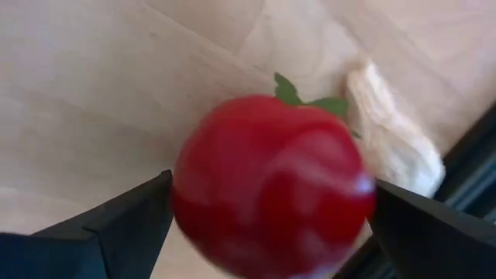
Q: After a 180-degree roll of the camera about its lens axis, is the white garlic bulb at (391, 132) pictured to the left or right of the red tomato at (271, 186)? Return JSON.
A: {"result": "left"}
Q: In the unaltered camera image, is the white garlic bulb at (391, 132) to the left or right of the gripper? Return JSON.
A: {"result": "right"}
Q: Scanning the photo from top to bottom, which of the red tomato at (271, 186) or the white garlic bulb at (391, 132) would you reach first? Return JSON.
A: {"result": "the white garlic bulb"}
